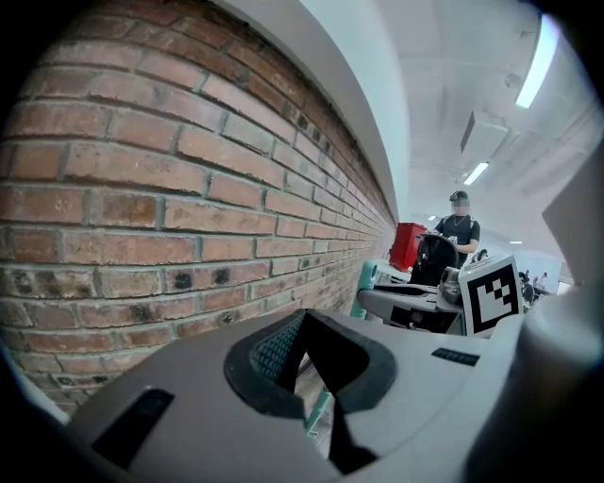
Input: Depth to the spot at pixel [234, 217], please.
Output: 0.262 m.
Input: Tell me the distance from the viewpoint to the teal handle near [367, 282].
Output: Roughly 0.184 m.
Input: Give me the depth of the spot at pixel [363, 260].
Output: It's about 1.209 m away.
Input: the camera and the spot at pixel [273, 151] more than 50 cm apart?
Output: Nope
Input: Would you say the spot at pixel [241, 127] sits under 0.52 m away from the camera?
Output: Yep
